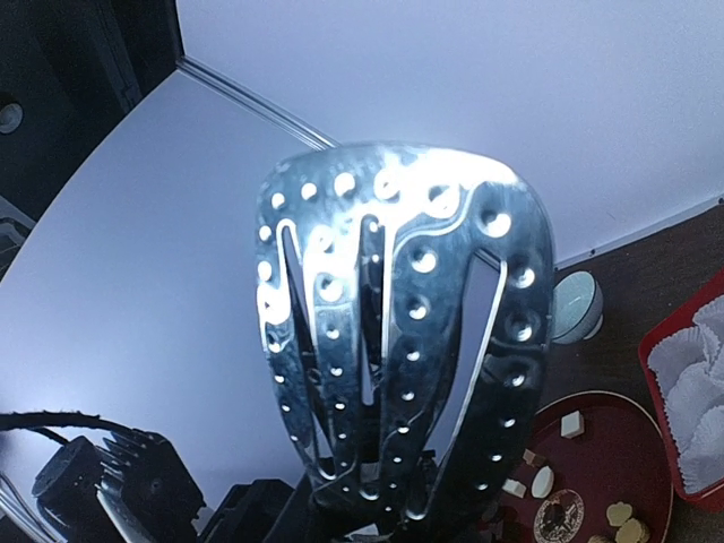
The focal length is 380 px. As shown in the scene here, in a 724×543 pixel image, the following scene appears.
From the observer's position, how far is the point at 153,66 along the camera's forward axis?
213.7 cm

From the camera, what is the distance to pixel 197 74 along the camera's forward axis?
2.421 feet

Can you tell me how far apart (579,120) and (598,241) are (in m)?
0.244

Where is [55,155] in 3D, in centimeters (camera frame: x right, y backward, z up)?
(-199.4, -181.8, 72.4)

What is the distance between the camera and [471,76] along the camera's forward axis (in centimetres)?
47.9

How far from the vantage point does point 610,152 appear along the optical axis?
0.440 m

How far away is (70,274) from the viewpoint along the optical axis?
1.956 feet

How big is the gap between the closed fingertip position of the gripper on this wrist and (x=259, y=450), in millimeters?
620

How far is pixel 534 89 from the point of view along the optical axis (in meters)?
0.440

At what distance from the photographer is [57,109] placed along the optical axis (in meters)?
1.718

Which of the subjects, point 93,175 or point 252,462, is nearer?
point 252,462

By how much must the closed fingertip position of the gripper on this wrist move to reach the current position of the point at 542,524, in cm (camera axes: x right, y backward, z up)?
(19.5, -24.3, -23.3)

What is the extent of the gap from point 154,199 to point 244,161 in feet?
0.663

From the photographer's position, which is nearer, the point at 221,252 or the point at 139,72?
the point at 221,252

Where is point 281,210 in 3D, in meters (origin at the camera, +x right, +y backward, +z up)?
(-0.016, -0.068, 0.010)

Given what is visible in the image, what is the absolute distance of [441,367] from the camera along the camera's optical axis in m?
0.068

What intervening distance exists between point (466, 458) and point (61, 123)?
2.820m

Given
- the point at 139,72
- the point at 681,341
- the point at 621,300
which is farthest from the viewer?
the point at 139,72

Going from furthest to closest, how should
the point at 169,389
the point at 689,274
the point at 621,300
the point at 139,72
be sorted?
the point at 139,72
the point at 169,389
the point at 621,300
the point at 689,274

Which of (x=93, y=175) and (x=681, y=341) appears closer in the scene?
(x=681, y=341)

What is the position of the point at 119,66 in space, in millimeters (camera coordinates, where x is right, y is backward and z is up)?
(-1594, -1868, 1300)

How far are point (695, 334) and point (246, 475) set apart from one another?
27.62 inches

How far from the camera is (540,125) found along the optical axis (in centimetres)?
48.1

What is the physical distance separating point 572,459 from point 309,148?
733 mm

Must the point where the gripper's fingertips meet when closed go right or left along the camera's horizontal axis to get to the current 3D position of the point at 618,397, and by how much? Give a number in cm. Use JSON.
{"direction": "right", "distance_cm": 26.7}

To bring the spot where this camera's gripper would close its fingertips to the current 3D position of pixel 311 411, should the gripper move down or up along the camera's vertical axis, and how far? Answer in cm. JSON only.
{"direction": "up", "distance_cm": 2.5}

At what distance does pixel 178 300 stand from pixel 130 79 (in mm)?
2286
